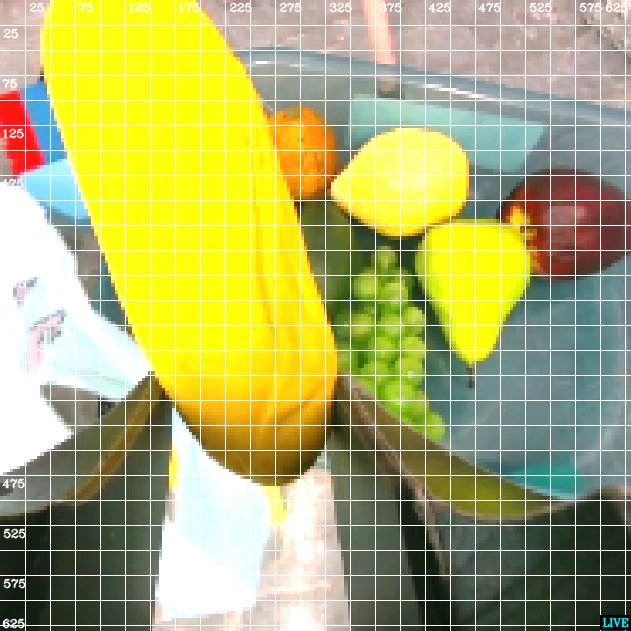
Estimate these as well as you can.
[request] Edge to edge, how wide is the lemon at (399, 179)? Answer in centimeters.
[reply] Somewhere near 7.3 cm.
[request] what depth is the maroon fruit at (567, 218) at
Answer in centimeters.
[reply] It's roughly 34.4 cm from the lens.
